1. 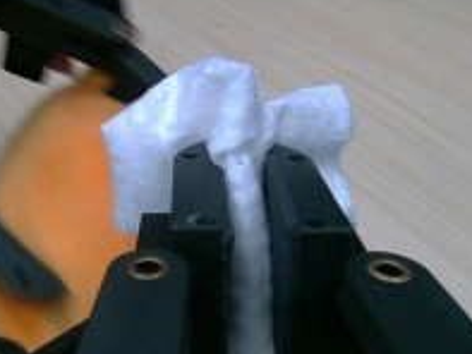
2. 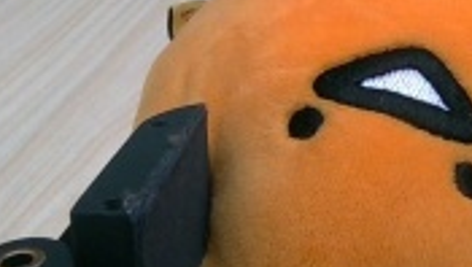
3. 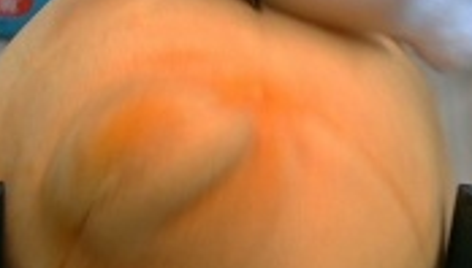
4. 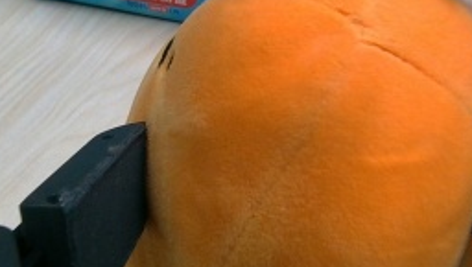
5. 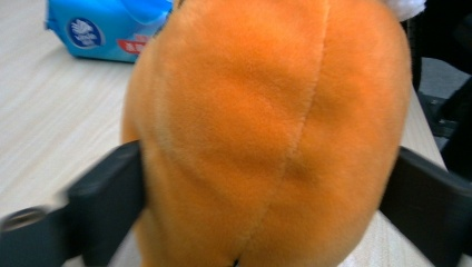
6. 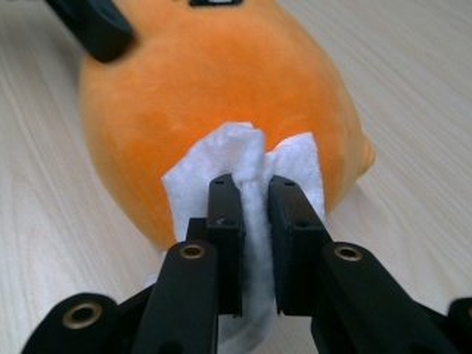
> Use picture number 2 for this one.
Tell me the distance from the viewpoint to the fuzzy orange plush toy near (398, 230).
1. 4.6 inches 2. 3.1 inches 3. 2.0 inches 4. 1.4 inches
2
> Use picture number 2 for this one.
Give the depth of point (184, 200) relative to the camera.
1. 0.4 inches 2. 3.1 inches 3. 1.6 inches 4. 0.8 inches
2
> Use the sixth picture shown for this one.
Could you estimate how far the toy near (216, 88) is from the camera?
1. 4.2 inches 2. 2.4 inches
1
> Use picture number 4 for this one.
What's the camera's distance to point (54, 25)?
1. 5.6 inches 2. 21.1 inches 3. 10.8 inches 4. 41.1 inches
3
